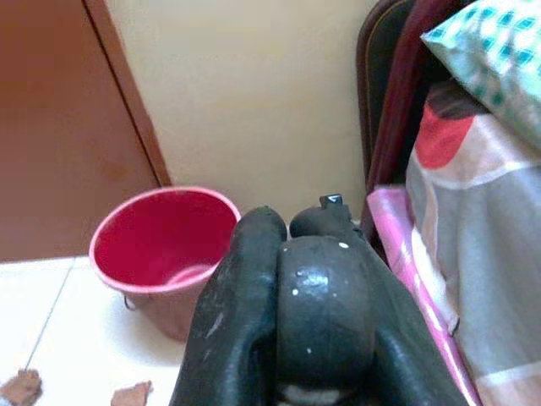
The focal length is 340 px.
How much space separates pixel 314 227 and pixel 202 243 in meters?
0.78

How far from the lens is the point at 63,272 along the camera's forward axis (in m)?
0.94

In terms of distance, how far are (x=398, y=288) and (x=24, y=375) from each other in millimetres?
967

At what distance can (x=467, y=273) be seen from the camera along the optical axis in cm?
41.8

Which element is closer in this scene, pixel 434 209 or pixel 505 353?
pixel 505 353

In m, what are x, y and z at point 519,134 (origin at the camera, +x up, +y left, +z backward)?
(0.069, -0.267, -0.371)

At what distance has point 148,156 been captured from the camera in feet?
2.52

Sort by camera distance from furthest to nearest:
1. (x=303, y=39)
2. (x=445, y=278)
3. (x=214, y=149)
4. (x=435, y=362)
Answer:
1. (x=214, y=149)
2. (x=303, y=39)
3. (x=445, y=278)
4. (x=435, y=362)

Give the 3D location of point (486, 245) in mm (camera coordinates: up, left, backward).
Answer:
(-54, -245, -392)

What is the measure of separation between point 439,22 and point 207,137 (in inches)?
18.25

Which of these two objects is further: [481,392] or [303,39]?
[303,39]

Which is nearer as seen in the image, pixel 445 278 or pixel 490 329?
pixel 490 329

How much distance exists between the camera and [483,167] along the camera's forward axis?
0.40 metres

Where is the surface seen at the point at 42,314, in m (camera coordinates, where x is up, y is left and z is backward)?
(-0.291, 0.573, -0.861)

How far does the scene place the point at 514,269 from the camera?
0.36m

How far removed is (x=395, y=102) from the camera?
540 mm

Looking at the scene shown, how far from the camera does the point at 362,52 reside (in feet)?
1.85

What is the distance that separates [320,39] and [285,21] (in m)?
0.07

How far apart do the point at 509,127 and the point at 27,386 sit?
99.1 cm

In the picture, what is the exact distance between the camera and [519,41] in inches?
13.81

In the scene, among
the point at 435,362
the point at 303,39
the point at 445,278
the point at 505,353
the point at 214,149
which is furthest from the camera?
the point at 214,149

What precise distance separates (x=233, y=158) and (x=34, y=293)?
25.63 inches

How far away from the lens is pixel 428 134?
19.82 inches
